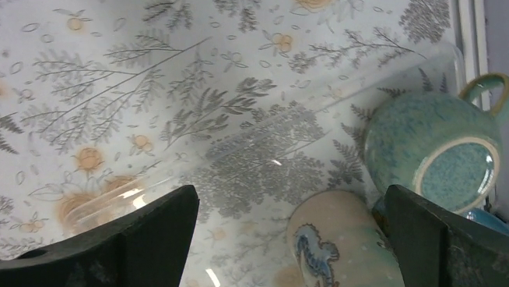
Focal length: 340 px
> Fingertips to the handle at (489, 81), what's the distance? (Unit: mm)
Roughly 235 mm.
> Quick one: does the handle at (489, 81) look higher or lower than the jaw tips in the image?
The handle at (489, 81) is higher in the image.
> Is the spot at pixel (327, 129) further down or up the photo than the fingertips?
In the photo, the spot at pixel (327, 129) appears further up.
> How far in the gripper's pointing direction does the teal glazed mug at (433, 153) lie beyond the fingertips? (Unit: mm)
Approx. 75 mm.
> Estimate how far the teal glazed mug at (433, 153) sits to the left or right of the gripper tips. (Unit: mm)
From here, 103 mm right.
